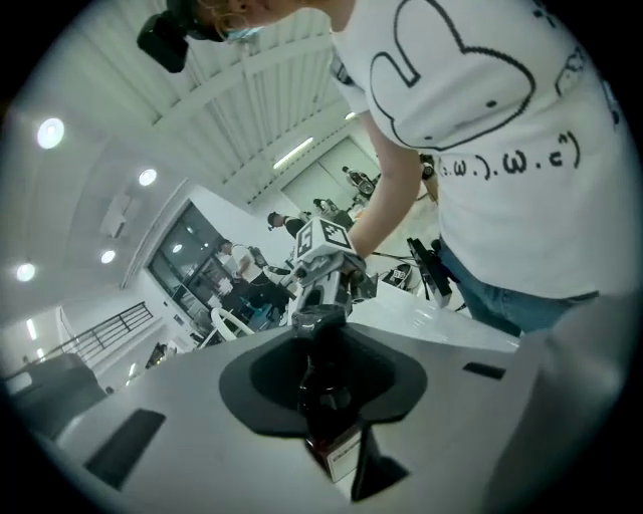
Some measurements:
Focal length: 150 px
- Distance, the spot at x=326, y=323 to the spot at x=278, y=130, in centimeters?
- Approximately 335.5 cm
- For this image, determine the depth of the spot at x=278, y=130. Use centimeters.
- Approximately 235.1 cm
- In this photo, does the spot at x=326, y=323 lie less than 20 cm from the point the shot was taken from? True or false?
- True
